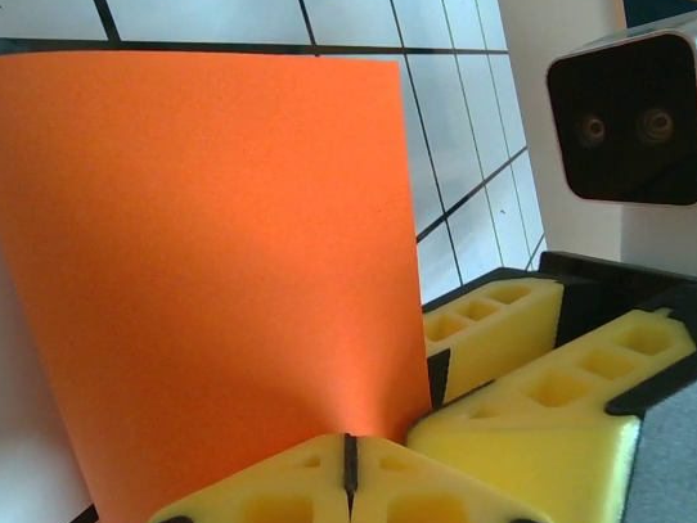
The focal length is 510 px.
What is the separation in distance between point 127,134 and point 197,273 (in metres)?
0.023

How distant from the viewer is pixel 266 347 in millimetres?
86

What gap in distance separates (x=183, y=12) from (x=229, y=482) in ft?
0.454

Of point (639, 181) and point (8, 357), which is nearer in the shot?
point (8, 357)

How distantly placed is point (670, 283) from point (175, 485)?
125mm

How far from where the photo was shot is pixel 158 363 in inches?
3.28

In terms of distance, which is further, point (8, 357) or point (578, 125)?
point (578, 125)

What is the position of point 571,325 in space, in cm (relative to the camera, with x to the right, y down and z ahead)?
(6.1, 1.8, 13.8)

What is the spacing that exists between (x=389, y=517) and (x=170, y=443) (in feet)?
0.139

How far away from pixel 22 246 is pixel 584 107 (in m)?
0.136

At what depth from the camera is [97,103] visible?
0.247 ft

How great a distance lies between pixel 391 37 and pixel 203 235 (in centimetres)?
24.0

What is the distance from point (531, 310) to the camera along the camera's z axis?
0.427 ft

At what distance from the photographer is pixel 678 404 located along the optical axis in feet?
0.283

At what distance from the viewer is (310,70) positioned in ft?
0.287

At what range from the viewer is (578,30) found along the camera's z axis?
0.575 meters

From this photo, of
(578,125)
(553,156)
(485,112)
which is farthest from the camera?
(553,156)

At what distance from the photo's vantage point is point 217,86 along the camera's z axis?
0.081m

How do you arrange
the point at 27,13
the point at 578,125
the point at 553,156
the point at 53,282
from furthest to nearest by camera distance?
the point at 553,156, the point at 578,125, the point at 27,13, the point at 53,282

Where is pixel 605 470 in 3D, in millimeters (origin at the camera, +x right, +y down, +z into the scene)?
(42, 35, 83)

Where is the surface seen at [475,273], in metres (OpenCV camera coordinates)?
(0.088, 0.008, 0.354)

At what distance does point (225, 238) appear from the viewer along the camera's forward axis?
82mm

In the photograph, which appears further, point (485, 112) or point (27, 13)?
point (485, 112)
